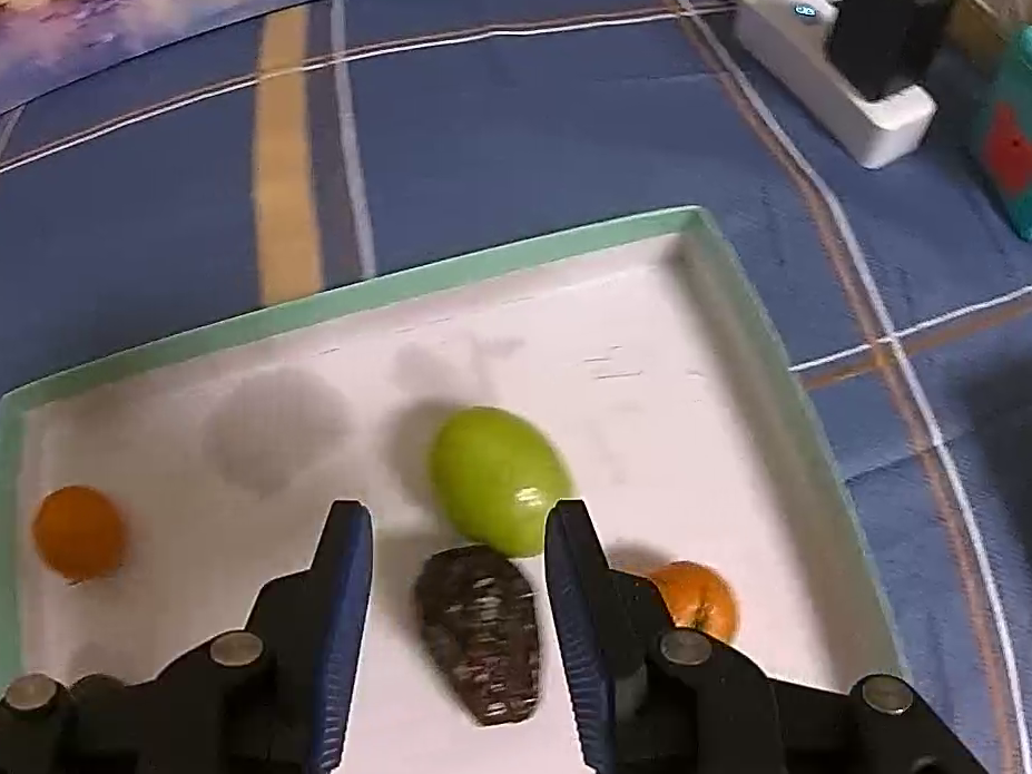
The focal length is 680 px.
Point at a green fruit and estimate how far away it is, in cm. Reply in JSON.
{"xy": [501, 477], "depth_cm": 18.9}
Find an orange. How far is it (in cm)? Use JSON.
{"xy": [80, 537], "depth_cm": 20.3}
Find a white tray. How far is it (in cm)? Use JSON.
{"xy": [625, 336], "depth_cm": 24.2}
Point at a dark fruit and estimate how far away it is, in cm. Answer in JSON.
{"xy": [477, 603], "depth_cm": 17.6}
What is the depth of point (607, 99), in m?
0.30
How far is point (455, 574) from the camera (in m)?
0.18
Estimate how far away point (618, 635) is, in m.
0.08
